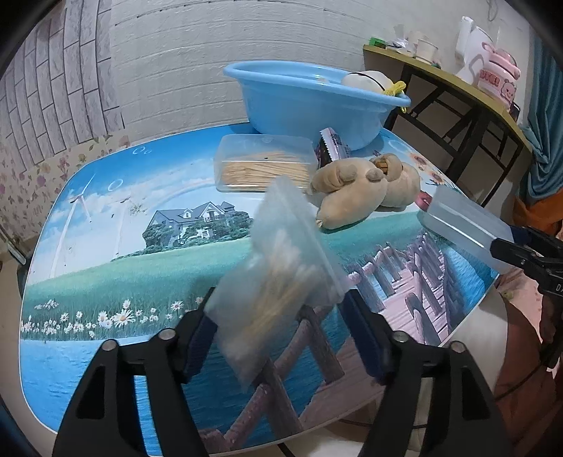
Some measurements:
closest to lens, the picture-printed worktop seen at (105, 274) or the small printed packet seen at (333, 146): picture-printed worktop
nearer of the blue basin seen at (310, 102) and the tan plush toy seen at (362, 186): tan plush toy
the spot at pixel (252, 127) depth estimate (centimeters): 28.6
the spot at pixel (398, 221) range from camera (centimeters): 18.4
the spot at pixel (454, 269) distance from lens (centimeters): 15.3
farther from viewpoint the spot at pixel (392, 251) vs the spot at pixel (411, 328): spot at pixel (392, 251)
